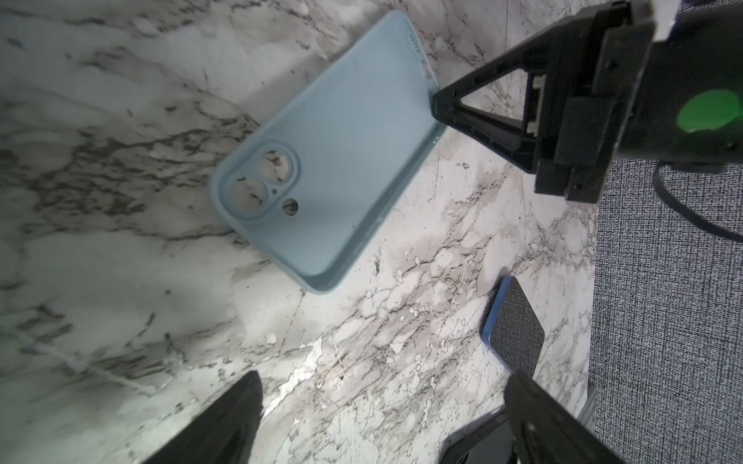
### Does the light blue case at column 308, row 186 measure wider than 35 mm across?
yes

